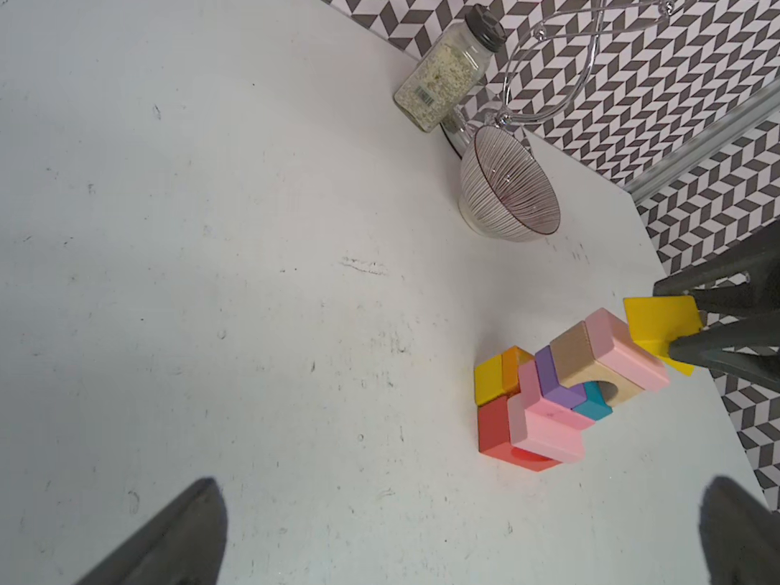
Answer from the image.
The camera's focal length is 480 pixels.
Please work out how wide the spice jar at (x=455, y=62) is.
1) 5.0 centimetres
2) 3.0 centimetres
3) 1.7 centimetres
1

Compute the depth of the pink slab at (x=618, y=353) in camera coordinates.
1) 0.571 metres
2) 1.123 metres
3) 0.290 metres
3

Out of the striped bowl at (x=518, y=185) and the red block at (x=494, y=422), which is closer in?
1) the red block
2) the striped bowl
1

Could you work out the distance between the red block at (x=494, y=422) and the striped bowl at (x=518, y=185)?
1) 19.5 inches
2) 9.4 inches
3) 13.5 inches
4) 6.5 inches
2

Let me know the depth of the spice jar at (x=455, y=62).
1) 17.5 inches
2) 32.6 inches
1

